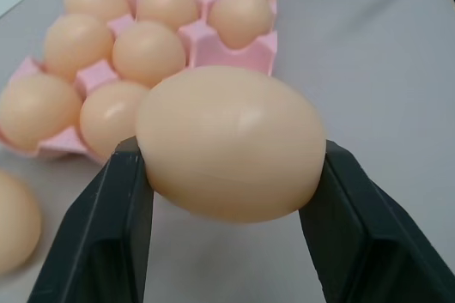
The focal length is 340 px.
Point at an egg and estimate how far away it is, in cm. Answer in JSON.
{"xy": [233, 141], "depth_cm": 7.3}
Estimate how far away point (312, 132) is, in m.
0.08
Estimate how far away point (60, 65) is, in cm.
17.1
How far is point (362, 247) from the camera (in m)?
0.07
